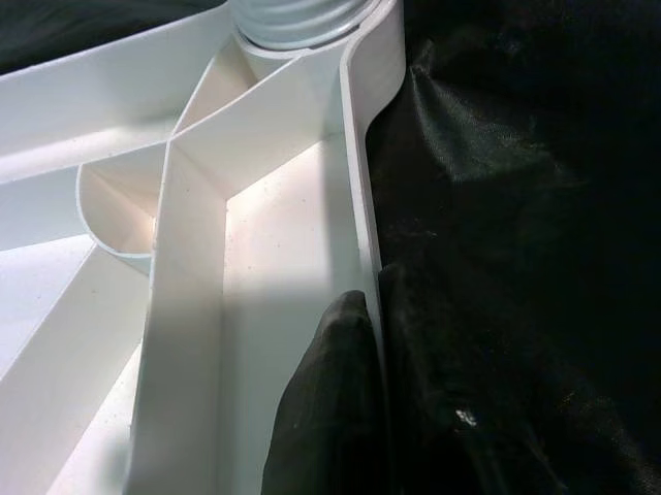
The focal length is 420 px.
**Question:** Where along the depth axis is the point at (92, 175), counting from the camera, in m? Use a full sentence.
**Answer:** Along the camera's viewing axis, the point at (92, 175) is 0.151m out.

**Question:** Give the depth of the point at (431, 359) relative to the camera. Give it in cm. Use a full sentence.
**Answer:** Measured from the camera, the point at (431, 359) is 6.3cm away.

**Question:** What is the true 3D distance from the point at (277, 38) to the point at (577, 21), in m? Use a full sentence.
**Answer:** Between the point at (277, 38) and the point at (577, 21), the distance is 0.097m.

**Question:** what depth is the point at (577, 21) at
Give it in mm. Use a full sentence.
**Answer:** The z-distance from the camera to the point at (577, 21) is 134mm.

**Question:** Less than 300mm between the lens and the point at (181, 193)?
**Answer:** yep

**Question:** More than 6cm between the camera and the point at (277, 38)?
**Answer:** yep

